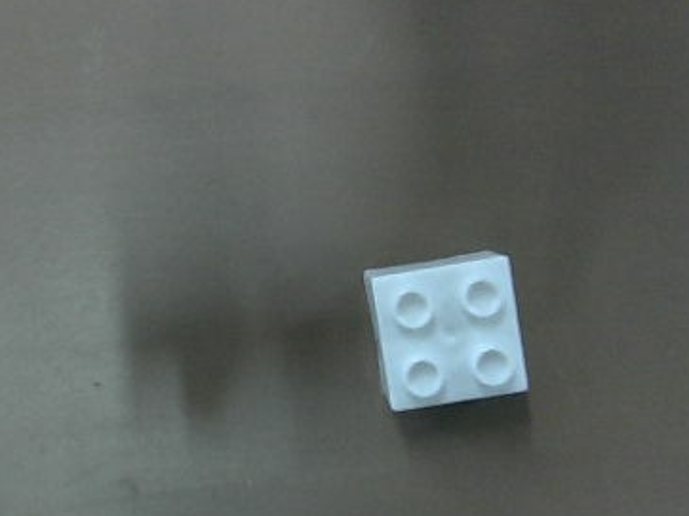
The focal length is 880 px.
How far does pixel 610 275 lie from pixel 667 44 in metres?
0.056

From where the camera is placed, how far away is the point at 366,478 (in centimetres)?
22.3

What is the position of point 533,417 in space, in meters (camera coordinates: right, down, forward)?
(0.047, 0.040, 0.223)

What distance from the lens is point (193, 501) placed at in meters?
0.221

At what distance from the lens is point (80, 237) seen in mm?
213

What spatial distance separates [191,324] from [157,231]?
0.025 metres

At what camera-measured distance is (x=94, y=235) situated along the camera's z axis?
0.213 metres

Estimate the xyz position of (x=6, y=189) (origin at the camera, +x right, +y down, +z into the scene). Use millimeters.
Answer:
(-83, -17, 210)

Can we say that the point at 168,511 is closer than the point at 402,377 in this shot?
No

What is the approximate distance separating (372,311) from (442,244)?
0.024 metres

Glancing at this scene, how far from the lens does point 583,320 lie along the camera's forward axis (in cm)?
22.1

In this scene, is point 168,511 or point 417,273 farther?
point 168,511

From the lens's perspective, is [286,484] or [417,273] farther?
[286,484]

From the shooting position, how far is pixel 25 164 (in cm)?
21.0

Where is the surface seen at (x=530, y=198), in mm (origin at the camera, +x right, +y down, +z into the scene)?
(44, -14, 218)

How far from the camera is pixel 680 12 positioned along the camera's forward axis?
21.5 cm

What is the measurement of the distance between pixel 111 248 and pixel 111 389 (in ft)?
0.117

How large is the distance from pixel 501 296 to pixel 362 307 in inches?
1.41

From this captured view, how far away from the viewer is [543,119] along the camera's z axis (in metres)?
0.216

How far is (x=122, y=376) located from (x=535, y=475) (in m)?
0.107

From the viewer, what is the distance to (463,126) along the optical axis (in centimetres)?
21.5
